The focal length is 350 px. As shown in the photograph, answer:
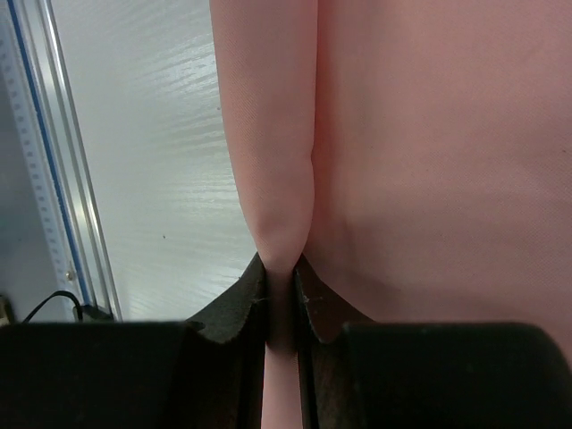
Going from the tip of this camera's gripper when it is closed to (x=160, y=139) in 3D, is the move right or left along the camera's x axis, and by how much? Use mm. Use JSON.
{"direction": "left", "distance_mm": 68}

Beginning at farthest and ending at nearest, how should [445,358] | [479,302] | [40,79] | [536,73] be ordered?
[40,79], [479,302], [536,73], [445,358]

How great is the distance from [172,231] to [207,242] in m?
0.034

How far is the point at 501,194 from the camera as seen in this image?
3.83 inches

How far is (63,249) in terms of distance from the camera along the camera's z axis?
341 millimetres

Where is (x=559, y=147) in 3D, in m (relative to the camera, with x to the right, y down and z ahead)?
(0.069, -0.017, 0.087)

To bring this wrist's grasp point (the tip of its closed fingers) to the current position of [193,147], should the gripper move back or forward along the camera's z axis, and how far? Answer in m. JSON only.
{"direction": "forward", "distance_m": 0.031}

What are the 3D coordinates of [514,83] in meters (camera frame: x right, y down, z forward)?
(0.060, -0.034, 0.090)

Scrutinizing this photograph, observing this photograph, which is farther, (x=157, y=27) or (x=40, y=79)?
(x=40, y=79)

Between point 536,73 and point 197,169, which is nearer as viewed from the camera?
point 536,73

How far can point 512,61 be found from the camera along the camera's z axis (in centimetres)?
8.9

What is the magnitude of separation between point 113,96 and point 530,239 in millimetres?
230

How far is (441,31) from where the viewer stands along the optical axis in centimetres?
9.7

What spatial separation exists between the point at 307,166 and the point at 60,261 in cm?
33.5

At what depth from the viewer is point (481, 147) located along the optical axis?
3.85 inches

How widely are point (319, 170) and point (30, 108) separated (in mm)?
306

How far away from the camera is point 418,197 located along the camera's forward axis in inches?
4.43

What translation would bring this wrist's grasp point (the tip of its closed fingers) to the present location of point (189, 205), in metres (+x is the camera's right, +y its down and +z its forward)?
(-0.051, -0.026, 0.046)

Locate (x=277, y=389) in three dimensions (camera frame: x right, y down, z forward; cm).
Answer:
(-0.3, 7.1, 14.2)

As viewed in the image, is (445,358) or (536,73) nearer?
(445,358)

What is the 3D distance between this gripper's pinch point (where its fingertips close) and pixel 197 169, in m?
0.070

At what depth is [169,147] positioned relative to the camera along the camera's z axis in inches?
7.64

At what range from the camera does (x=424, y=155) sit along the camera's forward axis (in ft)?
0.354

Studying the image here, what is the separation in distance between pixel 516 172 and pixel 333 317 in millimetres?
63

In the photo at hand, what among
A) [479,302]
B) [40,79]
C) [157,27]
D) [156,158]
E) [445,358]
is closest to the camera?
[445,358]

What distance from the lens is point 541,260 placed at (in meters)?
0.095

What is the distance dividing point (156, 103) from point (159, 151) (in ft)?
0.088
